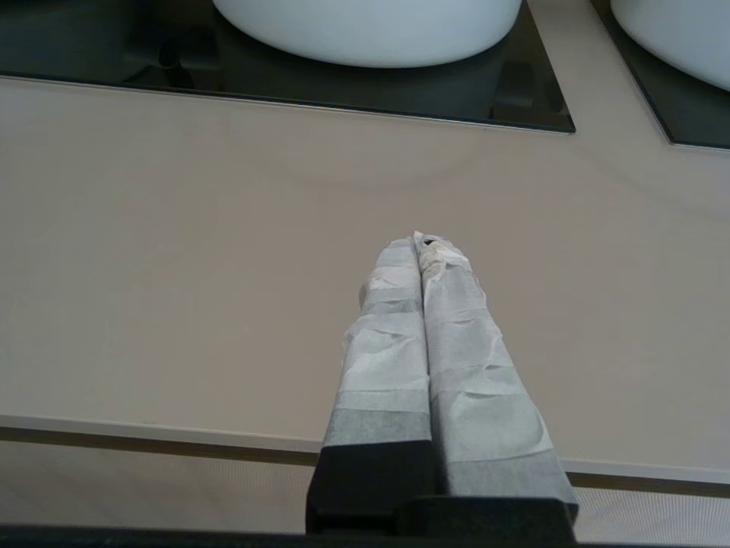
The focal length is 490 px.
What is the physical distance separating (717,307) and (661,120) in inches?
8.31

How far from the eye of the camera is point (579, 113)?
43.8cm

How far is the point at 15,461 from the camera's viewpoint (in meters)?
0.256

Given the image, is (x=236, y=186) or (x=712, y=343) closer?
(x=712, y=343)

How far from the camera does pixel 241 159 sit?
1.247ft

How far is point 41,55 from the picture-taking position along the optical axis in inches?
18.25

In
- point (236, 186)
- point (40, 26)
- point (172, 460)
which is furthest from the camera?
point (40, 26)

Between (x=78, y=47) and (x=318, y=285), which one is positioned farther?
(x=78, y=47)

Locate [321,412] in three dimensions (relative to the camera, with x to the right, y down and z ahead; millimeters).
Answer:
(-22, 71, 251)

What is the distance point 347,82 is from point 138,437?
0.345 m

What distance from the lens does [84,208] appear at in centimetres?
34.1

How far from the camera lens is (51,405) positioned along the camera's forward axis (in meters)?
0.251

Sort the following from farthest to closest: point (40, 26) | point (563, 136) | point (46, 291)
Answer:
1. point (40, 26)
2. point (563, 136)
3. point (46, 291)

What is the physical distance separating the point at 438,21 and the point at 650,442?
1.233ft

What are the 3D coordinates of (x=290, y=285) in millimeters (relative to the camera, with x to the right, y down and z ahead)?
(-46, 7, 305)

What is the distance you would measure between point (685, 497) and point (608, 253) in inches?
6.12

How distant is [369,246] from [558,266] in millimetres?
126

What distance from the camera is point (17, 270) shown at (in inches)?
12.03

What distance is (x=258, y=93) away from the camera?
437mm

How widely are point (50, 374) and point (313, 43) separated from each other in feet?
1.155

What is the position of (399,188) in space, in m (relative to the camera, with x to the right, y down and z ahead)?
(0.026, -0.064, 0.365)

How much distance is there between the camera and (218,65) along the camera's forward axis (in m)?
0.465

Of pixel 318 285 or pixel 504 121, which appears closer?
pixel 318 285
